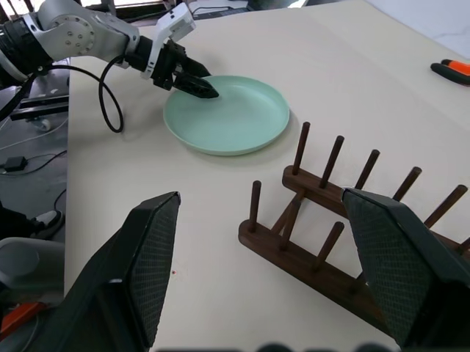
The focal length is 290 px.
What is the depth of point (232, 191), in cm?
35.5
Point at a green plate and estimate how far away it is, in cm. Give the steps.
Position in the image: (237, 122)
Endpoints: (164, 115), (288, 115)
Size in pixels = 288 - 164 = 124 px
Physical size ≈ 18.5 cm
Distance from the camera = focal length · physical size / size in pixels = 290 · 18.5 / 124 = 43.3 cm
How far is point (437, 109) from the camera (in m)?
0.470
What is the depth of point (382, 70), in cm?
54.5
